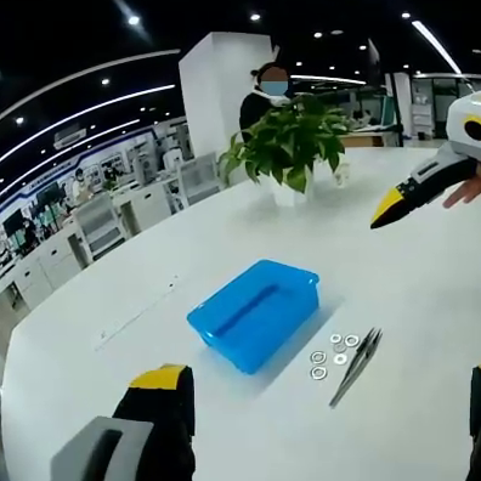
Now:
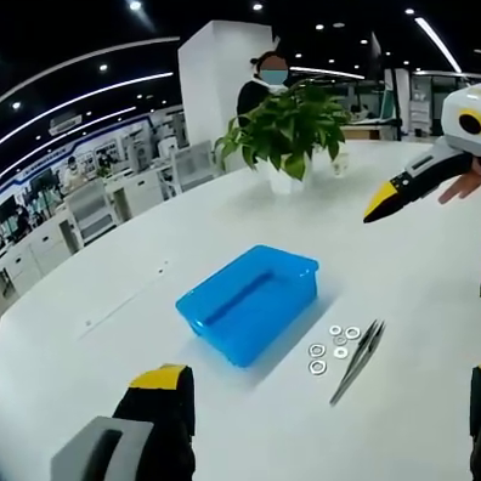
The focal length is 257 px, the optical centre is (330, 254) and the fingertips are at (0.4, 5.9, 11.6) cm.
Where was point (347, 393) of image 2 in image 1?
[346, 396]
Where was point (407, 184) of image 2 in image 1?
[413, 189]
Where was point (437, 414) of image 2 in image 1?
[432, 416]
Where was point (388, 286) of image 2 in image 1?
[387, 294]
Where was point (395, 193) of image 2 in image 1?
[401, 199]
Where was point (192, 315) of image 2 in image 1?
[202, 327]
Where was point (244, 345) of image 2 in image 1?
[251, 354]
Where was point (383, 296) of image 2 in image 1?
[385, 305]
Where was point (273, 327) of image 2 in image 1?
[278, 337]
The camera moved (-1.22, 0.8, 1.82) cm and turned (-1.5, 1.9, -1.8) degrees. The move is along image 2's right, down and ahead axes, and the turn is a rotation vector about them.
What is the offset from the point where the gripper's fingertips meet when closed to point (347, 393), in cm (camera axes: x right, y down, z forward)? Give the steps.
Match in image 1: (346, 396)
Lens distortion: too large to triangulate
Depth ≈ 22.8 cm
Right of the camera ≈ 1.7 cm
Down from the camera ≈ 13.7 cm
Offset = (right, down, depth) − fingertips = (1.7, 13.7, 22.8) − (0.4, 5.9, 11.6) = (1.3, 7.8, 11.2) cm
Would the fingertips close on that exact spot? no
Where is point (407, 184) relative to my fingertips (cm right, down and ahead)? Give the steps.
Match in image 1: (413, 189)
Lens distortion: small
With the camera's turn undone = (413, 189) rotated by (1.5, -1.9, 1.8) degrees = (406, 185)
Disparity in x = 406 − 407 = -1 px, too small to triangulate
Depth ≈ 25.1 cm
Right of the camera ≈ 7.9 cm
Down from the camera ≈ -7.3 cm
Offset = (right, down, depth) − fingertips = (7.9, -7.3, 25.1) − (0.4, 5.9, 11.6) = (7.5, -13.2, 13.5) cm
Would the fingertips close on that exact spot? no
